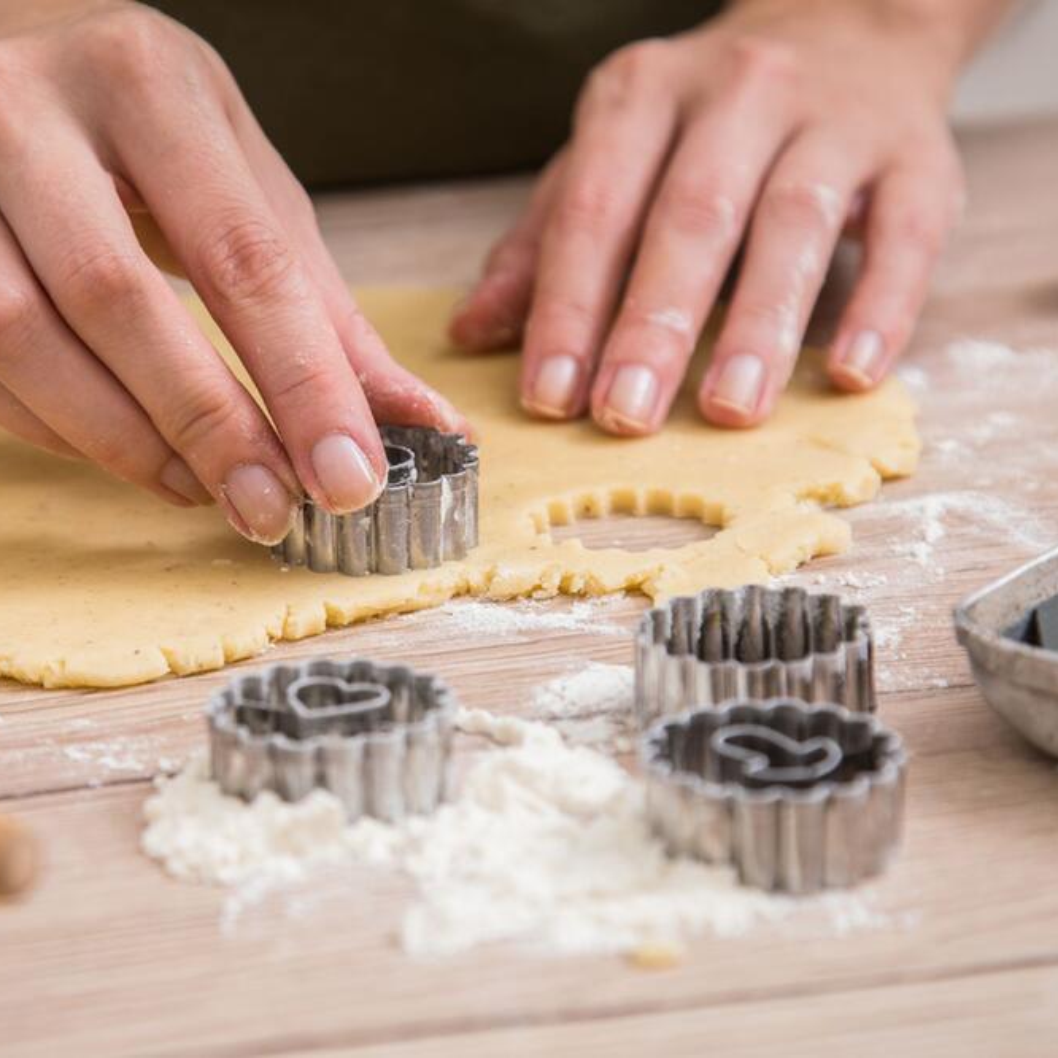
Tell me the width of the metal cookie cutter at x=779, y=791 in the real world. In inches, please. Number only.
1.8
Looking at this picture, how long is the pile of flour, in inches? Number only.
5.3
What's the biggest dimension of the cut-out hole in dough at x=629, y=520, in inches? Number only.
1.7
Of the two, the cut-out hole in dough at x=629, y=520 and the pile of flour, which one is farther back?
cut-out hole in dough
